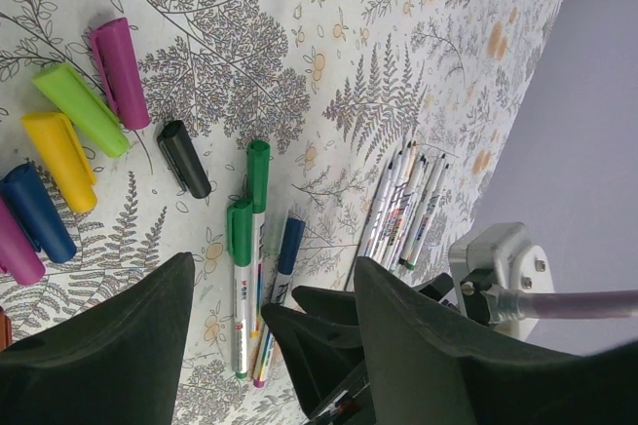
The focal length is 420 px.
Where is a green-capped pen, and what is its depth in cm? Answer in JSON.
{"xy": [57, 81], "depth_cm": 14.2}
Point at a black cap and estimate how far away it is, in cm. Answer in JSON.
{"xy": [172, 139], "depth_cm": 18.5}
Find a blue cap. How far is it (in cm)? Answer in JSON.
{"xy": [293, 234], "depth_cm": 28.9}
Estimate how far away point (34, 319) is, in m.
0.176
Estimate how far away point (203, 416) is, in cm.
29.7
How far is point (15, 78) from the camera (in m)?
0.141
